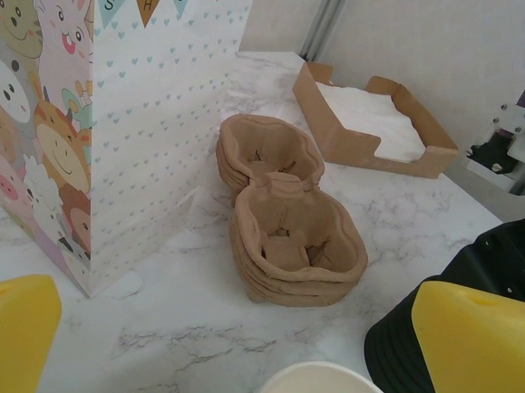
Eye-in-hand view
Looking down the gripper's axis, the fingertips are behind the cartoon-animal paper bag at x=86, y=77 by 9 centimetres.
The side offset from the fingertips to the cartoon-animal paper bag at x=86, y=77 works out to 7 centimetres to the left.
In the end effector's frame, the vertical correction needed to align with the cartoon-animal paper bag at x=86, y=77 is 4 centimetres up.
